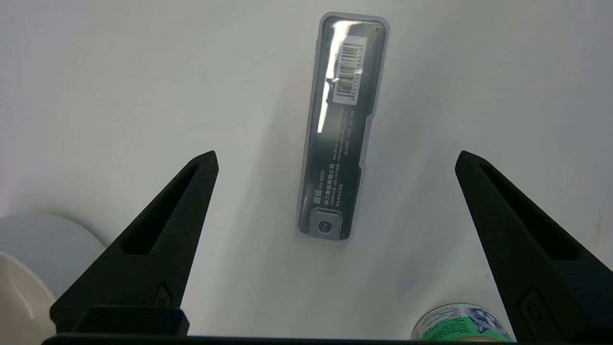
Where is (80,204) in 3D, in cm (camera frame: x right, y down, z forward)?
(-17.4, 2.1, 23.5)

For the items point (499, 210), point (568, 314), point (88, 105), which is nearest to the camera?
point (568, 314)

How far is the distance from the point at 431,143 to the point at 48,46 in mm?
261

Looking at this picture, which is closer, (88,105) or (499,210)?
(499,210)

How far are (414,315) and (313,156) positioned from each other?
129 mm

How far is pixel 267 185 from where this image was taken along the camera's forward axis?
20.8cm

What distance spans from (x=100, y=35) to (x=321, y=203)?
0.182m

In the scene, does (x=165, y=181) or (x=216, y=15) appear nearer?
(x=216, y=15)

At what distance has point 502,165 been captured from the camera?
0.596ft

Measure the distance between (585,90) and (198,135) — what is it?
0.230 metres

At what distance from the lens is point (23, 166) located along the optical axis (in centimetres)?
23.7

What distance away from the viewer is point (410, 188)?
0.192 meters

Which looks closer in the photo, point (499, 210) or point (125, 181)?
point (499, 210)

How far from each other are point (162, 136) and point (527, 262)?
0.212 metres

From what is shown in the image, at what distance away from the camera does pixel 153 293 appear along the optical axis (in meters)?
0.075

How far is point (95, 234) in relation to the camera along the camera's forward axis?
0.236 m

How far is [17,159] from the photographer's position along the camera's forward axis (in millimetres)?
237

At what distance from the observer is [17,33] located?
0.212 metres

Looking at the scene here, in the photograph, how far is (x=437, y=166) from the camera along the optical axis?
187 millimetres

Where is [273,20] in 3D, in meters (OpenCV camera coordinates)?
(-0.021, -0.092, 0.185)

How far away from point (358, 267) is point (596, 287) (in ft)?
0.483

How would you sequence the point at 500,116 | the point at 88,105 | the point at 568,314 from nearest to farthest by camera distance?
the point at 568,314
the point at 500,116
the point at 88,105

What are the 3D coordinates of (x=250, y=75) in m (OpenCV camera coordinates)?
(-0.036, -0.063, 0.194)
